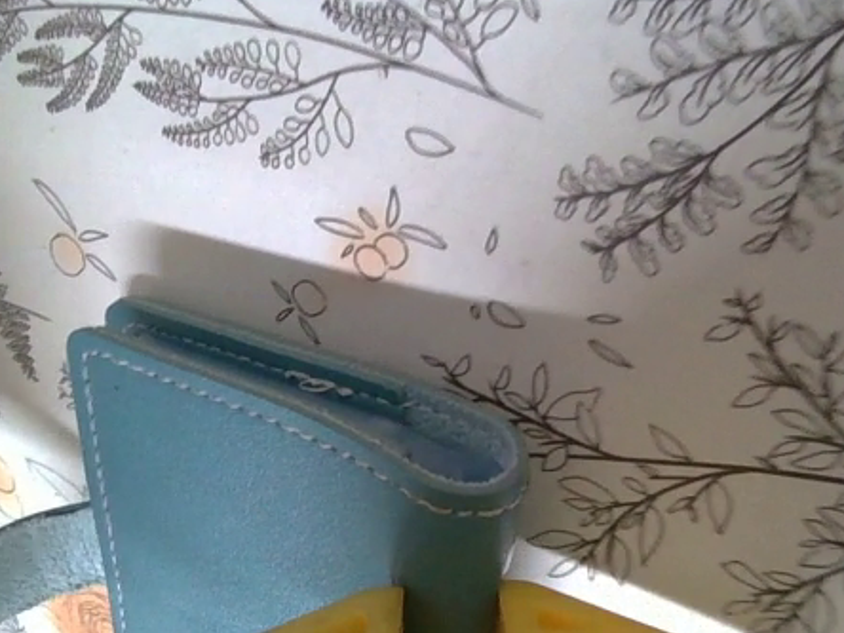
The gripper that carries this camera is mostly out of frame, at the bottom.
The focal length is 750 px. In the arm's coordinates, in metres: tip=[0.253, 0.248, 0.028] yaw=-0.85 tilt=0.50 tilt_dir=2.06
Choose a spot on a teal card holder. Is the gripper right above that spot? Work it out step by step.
Teal card holder: pixel (255, 479)
Going straight down, the gripper lands at: (450, 618)
Error right in the image ≈ -0.026 m
Error up in the image ≈ 0.014 m
Image right, in the arm's axes = (cos(yaw), sin(yaw)) = (cos(-0.85), sin(-0.85)) = (0.660, -0.751)
Image up, in the arm's axes = (-sin(yaw), cos(yaw)) = (0.751, 0.660)
Move = error right × image right + error up × image up = -0.026 × (0.660, -0.751) + 0.014 × (0.751, 0.660) = (-0.007, 0.029) m
Goal = tip + move = (0.253, 0.248) + (-0.007, 0.029) = (0.246, 0.277) m
Length of the move = √((-0.007)² + 0.029²) = 0.030 m
Lined up (within 0.02 m)? 0.030 ≥ 0.02, so no
